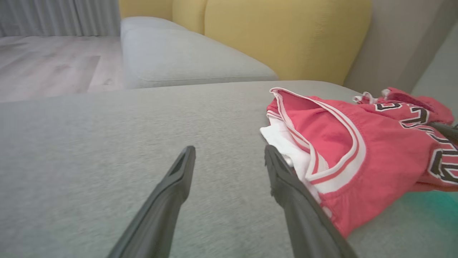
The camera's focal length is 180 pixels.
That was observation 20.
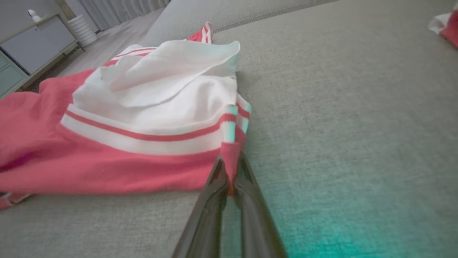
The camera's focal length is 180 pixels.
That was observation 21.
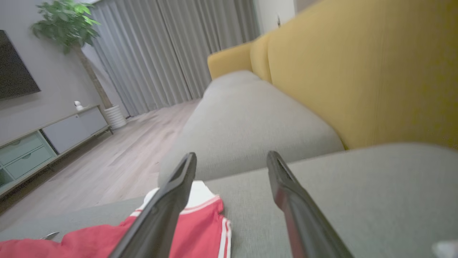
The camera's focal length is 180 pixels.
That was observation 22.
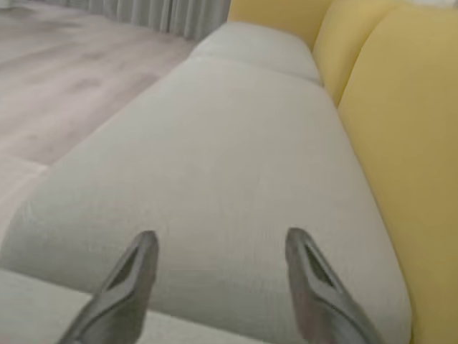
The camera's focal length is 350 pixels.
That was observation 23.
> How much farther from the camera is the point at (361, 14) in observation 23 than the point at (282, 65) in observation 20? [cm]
67 centimetres
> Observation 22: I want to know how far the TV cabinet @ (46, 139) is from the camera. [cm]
177 centimetres
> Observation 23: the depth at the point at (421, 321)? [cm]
47 centimetres
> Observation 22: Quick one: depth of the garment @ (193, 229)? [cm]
23 centimetres
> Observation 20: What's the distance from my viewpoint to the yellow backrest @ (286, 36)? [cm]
70 centimetres
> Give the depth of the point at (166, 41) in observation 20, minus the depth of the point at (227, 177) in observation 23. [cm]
28 centimetres
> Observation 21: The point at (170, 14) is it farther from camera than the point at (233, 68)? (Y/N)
Y
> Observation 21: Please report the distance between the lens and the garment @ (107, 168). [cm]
11 centimetres
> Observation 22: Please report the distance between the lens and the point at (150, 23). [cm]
299 centimetres
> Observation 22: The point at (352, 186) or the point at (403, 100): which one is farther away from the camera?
the point at (403, 100)
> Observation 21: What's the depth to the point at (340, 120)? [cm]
11 centimetres
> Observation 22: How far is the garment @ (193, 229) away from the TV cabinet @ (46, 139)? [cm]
242 centimetres
